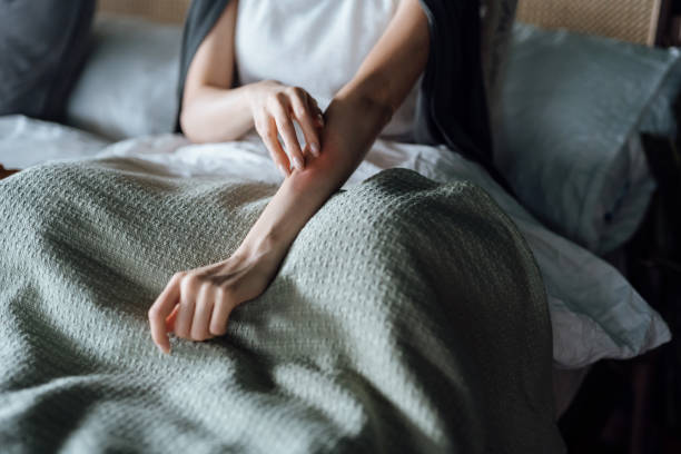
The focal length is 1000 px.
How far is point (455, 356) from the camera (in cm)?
94.3
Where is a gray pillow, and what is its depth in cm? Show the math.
Location: (128, 79)
Edges: (104, 136), (153, 22)
Span in pixels = √((153 − 104)² + (136 − 22)²) = 124 px
Actual span ≈ 23.0 cm
Depth = focal length × actual span ÷ span in pixels = 1000 × 23.0 ÷ 124 = 185.5 cm
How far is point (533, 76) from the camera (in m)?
1.627
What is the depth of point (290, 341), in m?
0.982
